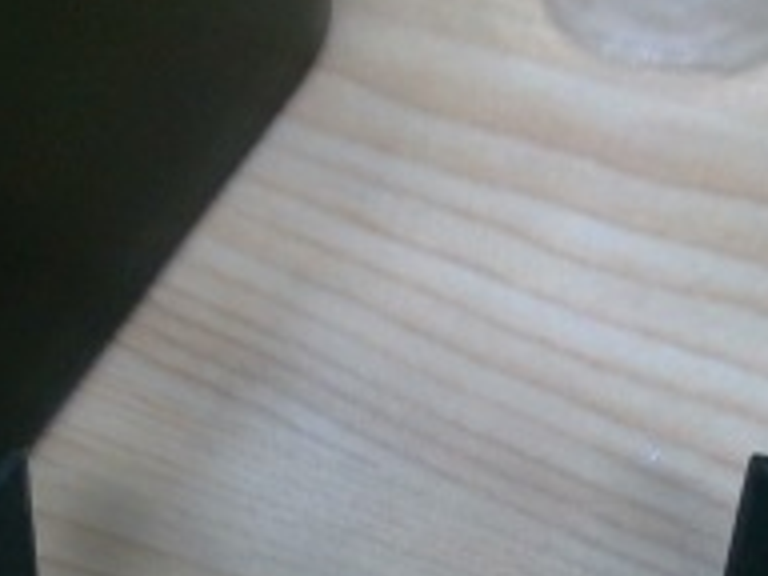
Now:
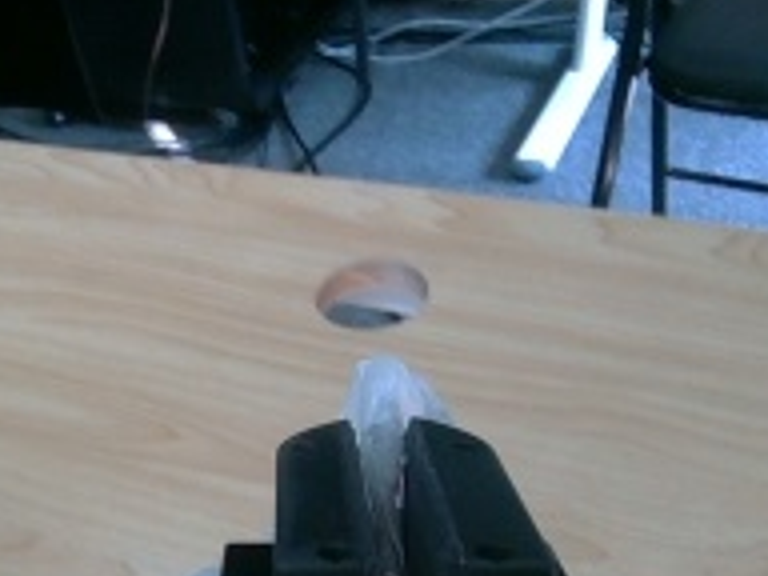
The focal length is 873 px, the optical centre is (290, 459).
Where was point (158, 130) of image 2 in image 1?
out of view
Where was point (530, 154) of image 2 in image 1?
out of view
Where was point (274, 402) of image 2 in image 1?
out of view
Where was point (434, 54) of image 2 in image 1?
out of view
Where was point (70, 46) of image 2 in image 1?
out of view
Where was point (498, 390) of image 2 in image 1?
out of view
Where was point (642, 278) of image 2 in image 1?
out of view
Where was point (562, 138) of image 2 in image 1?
out of view
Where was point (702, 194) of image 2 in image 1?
out of view
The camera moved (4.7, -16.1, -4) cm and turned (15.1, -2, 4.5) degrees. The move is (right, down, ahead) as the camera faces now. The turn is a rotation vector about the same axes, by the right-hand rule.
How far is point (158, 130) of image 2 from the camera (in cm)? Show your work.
Same point in image 1: out of view, so can't triangulate
Depth by eye ≈ 170.9 cm
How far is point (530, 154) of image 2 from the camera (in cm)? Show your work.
Same point in image 1: out of view, so can't triangulate
Depth by eye ≈ 150.9 cm
